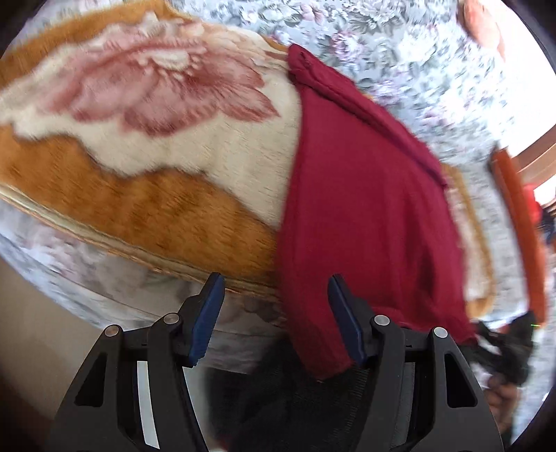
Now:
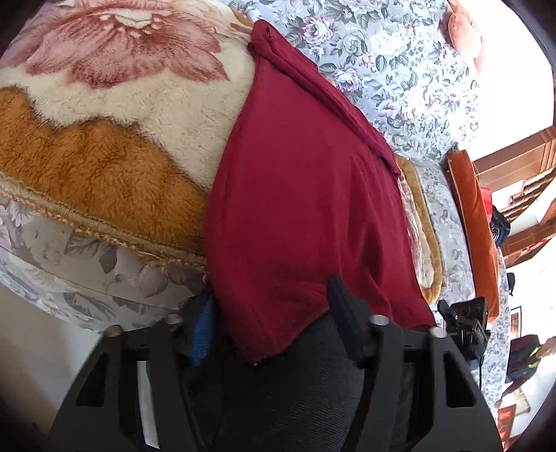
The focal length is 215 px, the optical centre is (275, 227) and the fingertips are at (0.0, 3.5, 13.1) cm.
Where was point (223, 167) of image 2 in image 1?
[290, 206]
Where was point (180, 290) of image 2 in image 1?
[250, 317]
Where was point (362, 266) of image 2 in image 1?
[419, 286]
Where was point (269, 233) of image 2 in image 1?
[336, 263]
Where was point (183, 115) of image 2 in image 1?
[244, 158]
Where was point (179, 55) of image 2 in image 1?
[228, 96]
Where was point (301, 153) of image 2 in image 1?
[358, 181]
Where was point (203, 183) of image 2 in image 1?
[272, 223]
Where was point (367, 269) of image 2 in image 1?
[425, 287]
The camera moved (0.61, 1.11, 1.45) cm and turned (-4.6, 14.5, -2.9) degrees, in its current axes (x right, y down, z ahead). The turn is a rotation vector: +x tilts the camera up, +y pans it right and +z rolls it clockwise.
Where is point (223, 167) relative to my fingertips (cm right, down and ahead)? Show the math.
In image 1: (290, 206)
Lens distortion: too large to triangulate
Depth ≈ 12.6 cm
Right of the camera ≈ -3.2 cm
Down from the camera ≈ -3.7 cm
From the fingertips = (right, down, depth) − fingertips = (-3.2, -3.7, 12.6) − (0.0, 3.5, 13.1) = (-3.2, -7.2, -0.5) cm
Between the fingers? no
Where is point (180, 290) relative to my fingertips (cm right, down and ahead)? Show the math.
In image 1: (250, 317)
Lens distortion: too large to triangulate
Depth ≈ 13.3 cm
Right of the camera ≈ -6.5 cm
Down from the camera ≈ 4.3 cm
From the fingertips = (right, down, depth) − fingertips = (-6.5, 4.3, 13.3) − (0.0, 3.5, 13.1) = (-6.5, 0.8, 0.2) cm
Between the fingers? no
